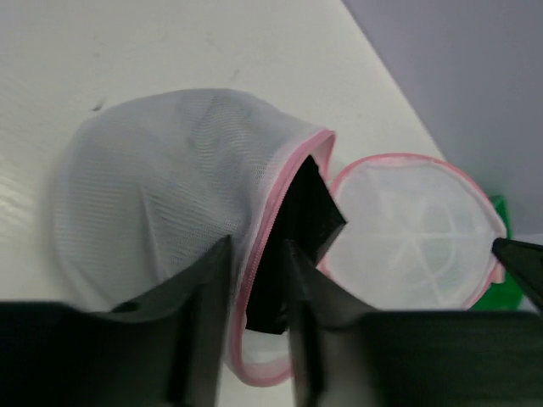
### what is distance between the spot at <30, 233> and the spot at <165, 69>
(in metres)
0.166 metres

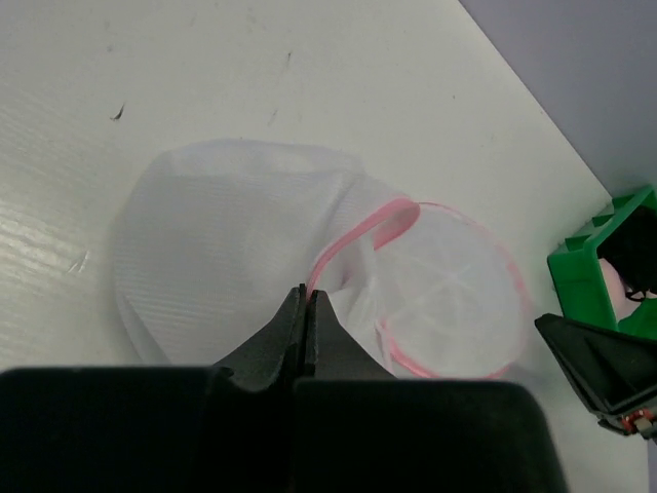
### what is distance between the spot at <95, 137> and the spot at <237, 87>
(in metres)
0.105 metres

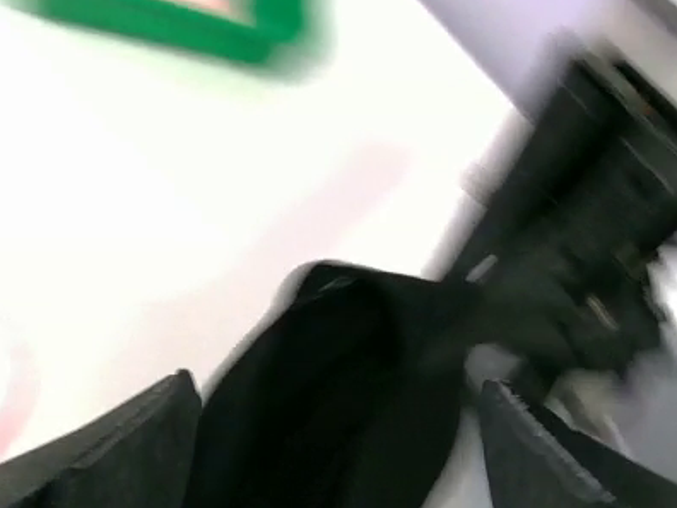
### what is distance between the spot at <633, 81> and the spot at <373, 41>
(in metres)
0.516 metres

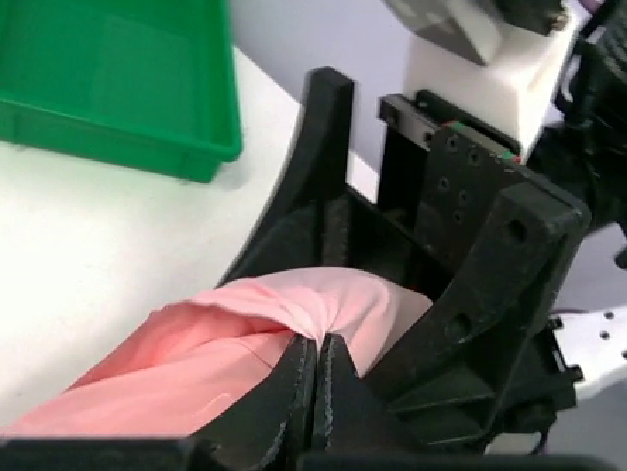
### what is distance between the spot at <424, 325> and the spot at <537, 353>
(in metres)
0.312 metres

